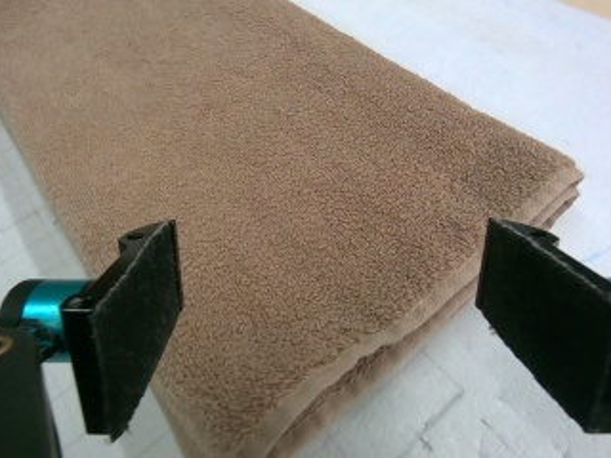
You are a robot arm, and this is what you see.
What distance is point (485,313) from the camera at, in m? approximately 0.100 m
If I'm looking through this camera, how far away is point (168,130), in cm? approximately 21.0 cm
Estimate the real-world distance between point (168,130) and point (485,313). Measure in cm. approximately 17.3 cm
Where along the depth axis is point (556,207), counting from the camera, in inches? approximately 6.6 in
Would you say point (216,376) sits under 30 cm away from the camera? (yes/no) yes
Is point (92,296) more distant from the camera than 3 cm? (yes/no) yes
